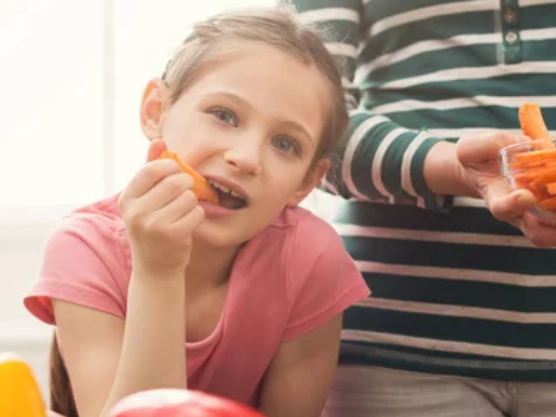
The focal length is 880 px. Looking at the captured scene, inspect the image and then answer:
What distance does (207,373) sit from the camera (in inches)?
39.8

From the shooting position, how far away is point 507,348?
1.09 m

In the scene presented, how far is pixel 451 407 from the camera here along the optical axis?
1106mm

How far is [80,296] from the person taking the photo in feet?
3.09

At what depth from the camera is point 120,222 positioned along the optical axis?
1.03m

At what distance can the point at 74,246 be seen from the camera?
0.99m

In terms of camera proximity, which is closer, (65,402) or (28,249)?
(65,402)

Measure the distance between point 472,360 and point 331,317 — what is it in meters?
0.20

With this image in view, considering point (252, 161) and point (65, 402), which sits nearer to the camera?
point (252, 161)

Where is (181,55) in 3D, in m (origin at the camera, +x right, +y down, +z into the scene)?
(-0.12, -0.18, 1.06)

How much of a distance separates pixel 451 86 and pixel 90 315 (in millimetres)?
530

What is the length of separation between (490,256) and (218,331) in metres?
0.36

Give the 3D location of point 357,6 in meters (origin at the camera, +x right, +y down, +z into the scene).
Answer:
(0.10, -0.27, 1.17)

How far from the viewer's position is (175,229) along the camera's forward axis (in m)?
0.76

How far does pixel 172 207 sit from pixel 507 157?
0.32 metres

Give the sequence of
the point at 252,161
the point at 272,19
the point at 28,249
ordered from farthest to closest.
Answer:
the point at 28,249
the point at 272,19
the point at 252,161

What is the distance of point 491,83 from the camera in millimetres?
1119

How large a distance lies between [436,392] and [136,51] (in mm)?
1101

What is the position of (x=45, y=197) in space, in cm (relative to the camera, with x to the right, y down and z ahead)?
(-52, -3, 194)

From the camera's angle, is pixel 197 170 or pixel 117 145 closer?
pixel 197 170

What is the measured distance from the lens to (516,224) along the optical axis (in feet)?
2.99

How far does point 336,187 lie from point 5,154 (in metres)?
1.08

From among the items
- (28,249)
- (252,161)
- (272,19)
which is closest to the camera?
(252,161)
